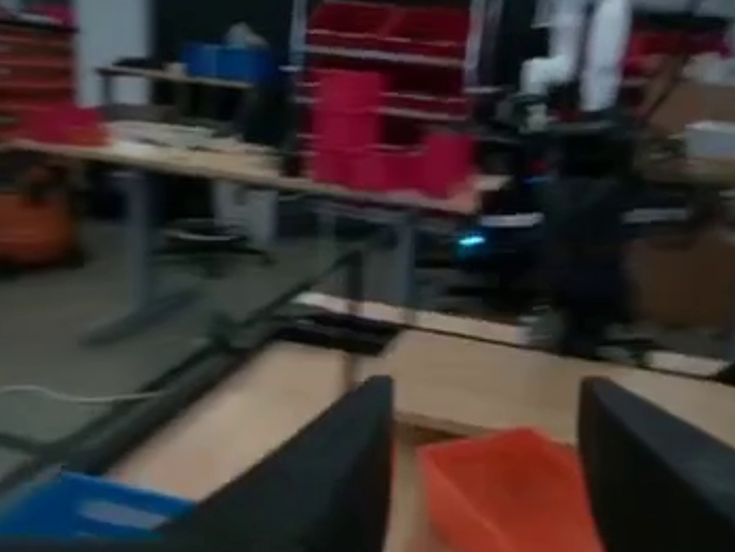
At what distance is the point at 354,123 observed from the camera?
7.645 ft

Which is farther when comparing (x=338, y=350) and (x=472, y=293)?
(x=472, y=293)

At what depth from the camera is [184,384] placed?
26.77 inches

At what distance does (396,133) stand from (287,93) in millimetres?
850

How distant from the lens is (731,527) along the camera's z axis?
60mm

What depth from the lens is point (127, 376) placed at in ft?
8.691

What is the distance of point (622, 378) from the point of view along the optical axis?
2.250 ft

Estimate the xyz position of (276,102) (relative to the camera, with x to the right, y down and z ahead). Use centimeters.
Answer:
(-53.4, -104.6, 421.6)

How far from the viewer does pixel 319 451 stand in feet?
0.253

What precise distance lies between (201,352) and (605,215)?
8.233ft

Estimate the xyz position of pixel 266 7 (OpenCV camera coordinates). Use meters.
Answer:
(-0.677, -1.831, 4.784)

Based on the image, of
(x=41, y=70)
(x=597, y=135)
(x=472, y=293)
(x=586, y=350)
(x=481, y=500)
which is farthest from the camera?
(x=41, y=70)

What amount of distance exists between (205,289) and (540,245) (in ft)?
10.411

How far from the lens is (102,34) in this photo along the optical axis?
195.70 inches

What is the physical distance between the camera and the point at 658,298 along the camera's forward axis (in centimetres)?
252.2

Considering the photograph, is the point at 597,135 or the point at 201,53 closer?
the point at 597,135

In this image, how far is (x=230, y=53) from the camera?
4704mm

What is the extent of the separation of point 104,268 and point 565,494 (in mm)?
3651

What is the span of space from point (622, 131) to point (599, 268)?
0.157m

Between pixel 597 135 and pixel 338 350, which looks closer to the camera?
pixel 597 135

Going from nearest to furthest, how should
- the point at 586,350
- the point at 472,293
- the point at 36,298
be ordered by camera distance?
the point at 586,350
the point at 36,298
the point at 472,293

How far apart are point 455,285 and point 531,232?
123.82 inches

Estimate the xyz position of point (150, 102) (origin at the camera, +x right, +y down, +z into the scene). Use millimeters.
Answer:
(-1489, -1202, 4926)
